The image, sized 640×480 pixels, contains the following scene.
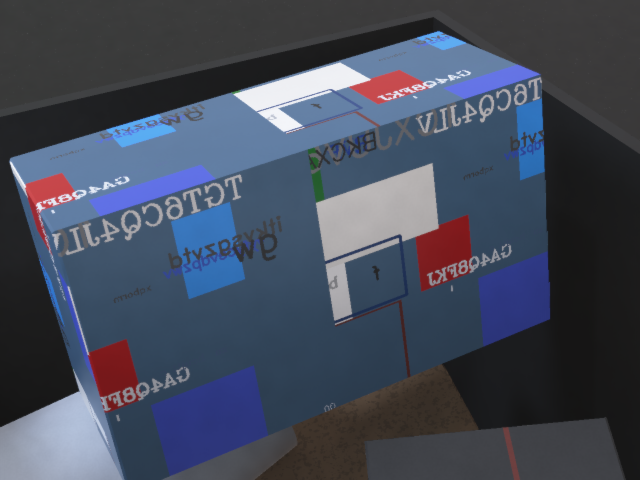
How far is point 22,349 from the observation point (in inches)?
19.22

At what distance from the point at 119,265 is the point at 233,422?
73mm

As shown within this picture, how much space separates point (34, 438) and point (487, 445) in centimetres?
16.4

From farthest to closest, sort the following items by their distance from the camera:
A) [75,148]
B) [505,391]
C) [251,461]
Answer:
1. [505,391]
2. [251,461]
3. [75,148]

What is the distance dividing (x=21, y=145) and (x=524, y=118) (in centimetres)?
20.8

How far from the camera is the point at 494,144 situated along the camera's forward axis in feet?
1.154

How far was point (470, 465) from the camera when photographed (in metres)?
0.341

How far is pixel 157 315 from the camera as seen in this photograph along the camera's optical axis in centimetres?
32.1

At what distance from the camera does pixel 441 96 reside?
34.4cm

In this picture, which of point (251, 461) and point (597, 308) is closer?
point (251, 461)

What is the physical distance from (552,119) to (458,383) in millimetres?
196

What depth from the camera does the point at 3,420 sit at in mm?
504

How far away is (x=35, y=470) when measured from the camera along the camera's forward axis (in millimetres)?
378

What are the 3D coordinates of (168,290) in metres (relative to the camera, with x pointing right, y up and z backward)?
(-0.046, -0.015, -0.319)

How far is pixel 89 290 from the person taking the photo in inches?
12.13

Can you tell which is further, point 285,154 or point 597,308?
point 597,308

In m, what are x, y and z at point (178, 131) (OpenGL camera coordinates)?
(-0.046, 0.036, -0.349)

